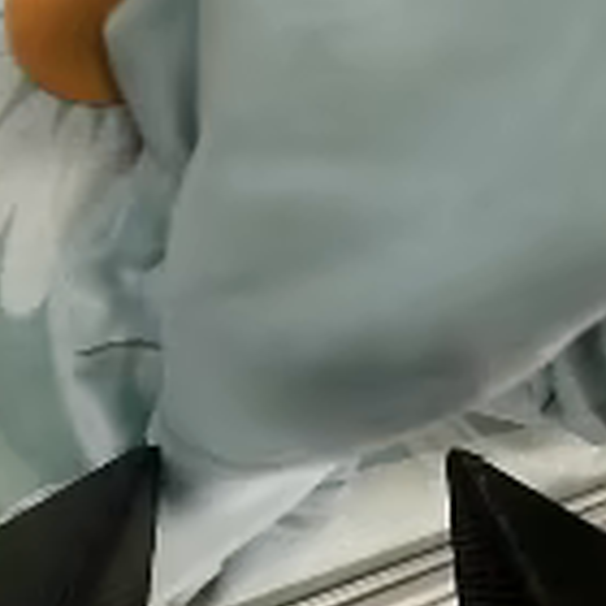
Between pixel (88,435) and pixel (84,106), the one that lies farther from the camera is pixel (88,435).
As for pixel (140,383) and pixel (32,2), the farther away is pixel (140,383).
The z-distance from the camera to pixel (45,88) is 18cm.
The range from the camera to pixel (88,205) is 20cm.
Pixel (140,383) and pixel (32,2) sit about 9cm from each other.
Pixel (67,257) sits 20cm from the camera.
